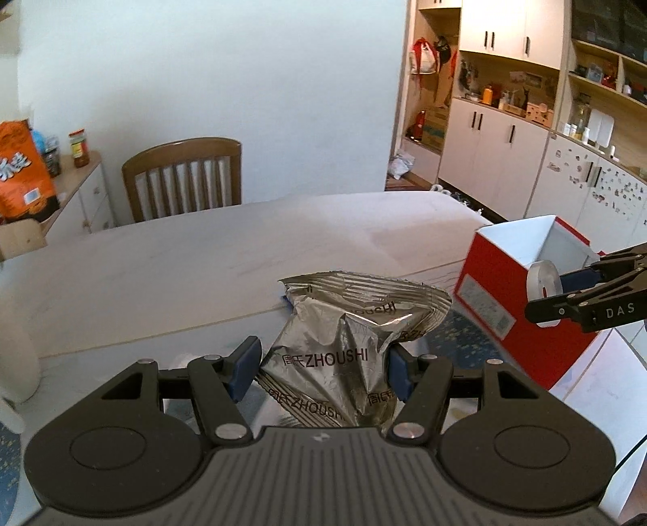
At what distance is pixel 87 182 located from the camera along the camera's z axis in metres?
0.710

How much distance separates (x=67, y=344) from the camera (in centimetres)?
27.5

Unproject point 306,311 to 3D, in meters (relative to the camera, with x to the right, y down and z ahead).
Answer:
(-0.007, 0.018, 0.131)

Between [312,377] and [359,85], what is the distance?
1.295 metres

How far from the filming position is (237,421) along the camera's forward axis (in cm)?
6.3

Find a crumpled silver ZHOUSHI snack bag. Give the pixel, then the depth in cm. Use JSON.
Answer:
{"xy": [352, 332], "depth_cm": 12.5}

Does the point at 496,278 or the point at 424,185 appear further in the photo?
the point at 424,185

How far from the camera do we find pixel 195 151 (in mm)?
936

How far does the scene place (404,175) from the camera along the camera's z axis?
2.943 metres

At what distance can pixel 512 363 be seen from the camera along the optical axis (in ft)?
1.016

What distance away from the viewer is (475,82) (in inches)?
80.07

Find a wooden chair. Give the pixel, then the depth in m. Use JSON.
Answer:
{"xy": [182, 178], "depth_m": 1.028}

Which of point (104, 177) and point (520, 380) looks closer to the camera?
point (520, 380)

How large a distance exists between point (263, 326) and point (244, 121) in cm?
96.3

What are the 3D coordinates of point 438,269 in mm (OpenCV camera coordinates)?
(186, -2, 459)

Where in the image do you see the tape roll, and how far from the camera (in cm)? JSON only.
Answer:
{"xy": [544, 285], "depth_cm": 24.8}

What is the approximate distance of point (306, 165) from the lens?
1248 mm

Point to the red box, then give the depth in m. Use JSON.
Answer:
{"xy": [502, 300], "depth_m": 0.325}

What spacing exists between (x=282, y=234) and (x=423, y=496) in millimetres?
482

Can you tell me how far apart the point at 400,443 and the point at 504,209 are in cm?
240.1

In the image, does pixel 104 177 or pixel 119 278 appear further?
pixel 104 177
